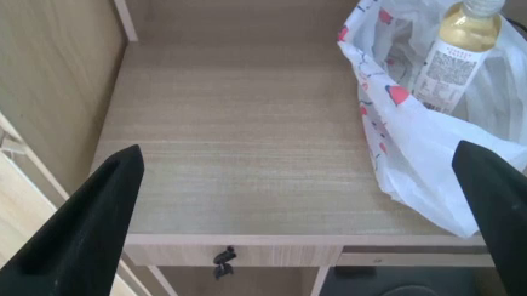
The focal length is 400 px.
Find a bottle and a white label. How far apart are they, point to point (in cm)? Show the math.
Bottle: pixel (470, 27), depth ~ 42.2 cm
White label: pixel (451, 64), depth ~ 45.6 cm
Gap across the image ~ 3.1 cm
Depth gap = 45.6 - 42.2 = 3.4 cm
Total distance = sqrt(gap across the image**2 + depth gap**2) = sqrt(3.1**2 + 3.4**2) = 4.6 cm
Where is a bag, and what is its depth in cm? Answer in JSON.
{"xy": [387, 35], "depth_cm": 57.1}
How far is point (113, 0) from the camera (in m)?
0.58
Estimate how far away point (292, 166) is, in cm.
49.5
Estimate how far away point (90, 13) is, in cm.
51.9
